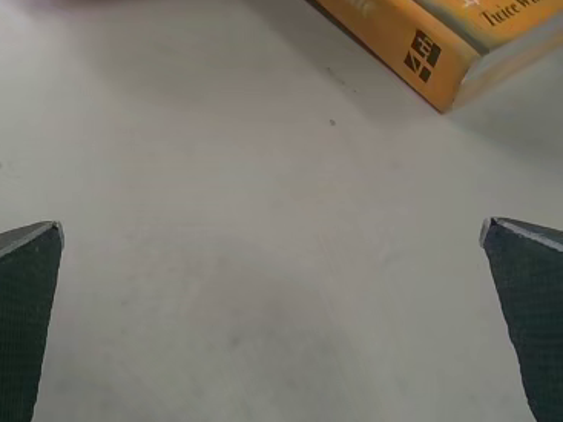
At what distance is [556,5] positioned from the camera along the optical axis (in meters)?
0.21

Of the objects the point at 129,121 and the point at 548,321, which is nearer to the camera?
the point at 548,321

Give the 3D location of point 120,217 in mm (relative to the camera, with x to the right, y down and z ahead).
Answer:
(-43, 2, 157)

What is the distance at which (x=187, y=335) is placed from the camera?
0.14 metres

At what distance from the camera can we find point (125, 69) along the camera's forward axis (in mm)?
190

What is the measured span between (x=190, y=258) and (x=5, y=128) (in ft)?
0.23

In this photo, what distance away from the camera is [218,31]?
20.8 cm

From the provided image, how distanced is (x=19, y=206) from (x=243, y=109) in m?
0.07

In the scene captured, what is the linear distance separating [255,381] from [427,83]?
0.12 meters

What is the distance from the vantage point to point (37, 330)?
8.6cm

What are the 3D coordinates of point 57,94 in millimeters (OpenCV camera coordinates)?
(-68, -36, 179)

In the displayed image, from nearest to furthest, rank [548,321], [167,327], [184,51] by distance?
[548,321], [167,327], [184,51]

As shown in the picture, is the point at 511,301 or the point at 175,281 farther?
the point at 175,281

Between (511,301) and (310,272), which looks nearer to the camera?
(511,301)

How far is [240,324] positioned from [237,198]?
1.48 inches

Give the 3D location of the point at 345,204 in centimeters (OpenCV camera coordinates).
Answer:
(1.8, -0.2, 17.4)

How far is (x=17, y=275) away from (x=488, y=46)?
16.1 centimetres

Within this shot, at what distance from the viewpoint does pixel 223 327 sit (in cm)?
14.5

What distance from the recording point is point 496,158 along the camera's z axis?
0.20 m

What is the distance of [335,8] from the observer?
0.22 metres

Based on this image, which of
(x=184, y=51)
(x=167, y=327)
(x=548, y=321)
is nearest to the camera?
(x=548, y=321)

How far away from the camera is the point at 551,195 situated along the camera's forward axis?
0.19m

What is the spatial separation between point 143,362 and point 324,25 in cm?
14.0
